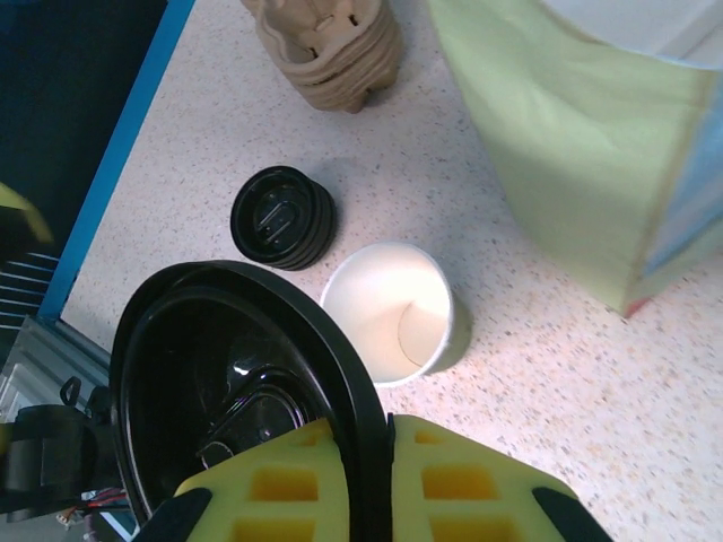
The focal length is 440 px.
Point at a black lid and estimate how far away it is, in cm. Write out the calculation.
Location: (282, 213)
Opposite edges: (237, 196), (330, 243)
Apparent size = sqrt((330 - 237)^2 + (243 - 196)^2) = 104 px
True size ≈ 9.7 cm
Depth = focal length * true size / apparent size = 440 * 9.7 / 104 = 41.0 cm
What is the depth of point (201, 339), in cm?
12.5
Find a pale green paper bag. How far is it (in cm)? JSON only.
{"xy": [603, 134], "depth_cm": 12.0}
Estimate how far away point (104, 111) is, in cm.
64.7
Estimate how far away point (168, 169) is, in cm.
56.7
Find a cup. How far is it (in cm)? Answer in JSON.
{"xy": [390, 299], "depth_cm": 34.9}
